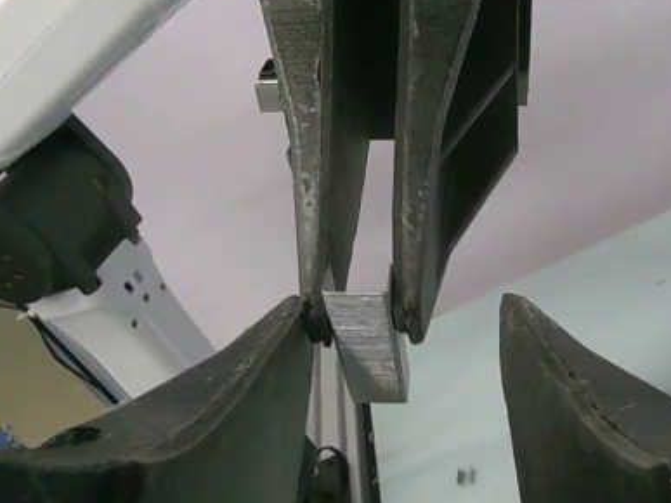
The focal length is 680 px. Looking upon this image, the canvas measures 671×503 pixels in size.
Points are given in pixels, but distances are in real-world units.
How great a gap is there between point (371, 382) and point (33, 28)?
25.5 cm

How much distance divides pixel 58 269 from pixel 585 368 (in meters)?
0.35

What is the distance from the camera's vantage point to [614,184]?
74.2cm

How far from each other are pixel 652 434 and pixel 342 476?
60.9 centimetres

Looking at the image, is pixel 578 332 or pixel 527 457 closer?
pixel 527 457

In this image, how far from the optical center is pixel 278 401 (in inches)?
4.39

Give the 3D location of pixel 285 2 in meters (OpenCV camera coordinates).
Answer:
(-0.010, -0.050, 0.138)

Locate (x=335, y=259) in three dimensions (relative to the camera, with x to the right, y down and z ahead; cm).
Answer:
(0.0, 0.2, 14.5)

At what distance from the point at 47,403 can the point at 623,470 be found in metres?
0.92

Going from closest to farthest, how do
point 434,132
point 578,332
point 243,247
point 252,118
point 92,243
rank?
point 434,132, point 92,243, point 578,332, point 252,118, point 243,247

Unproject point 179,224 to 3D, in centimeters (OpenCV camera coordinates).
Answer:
(-17.1, -3.0, 77.5)

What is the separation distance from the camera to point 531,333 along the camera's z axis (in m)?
0.11

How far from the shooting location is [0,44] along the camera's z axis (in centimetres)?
32.7

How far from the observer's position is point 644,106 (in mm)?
699

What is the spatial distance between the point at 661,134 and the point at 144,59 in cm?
55.2

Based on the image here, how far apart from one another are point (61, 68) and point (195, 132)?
39.9 cm

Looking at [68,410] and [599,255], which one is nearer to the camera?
[599,255]

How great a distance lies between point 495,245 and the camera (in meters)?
0.78

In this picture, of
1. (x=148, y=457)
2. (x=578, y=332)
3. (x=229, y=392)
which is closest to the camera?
(x=148, y=457)

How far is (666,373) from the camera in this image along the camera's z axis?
55.7 centimetres

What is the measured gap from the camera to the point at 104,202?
0.42 metres

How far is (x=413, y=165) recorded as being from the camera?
0.14 metres

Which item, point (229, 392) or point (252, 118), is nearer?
point (229, 392)
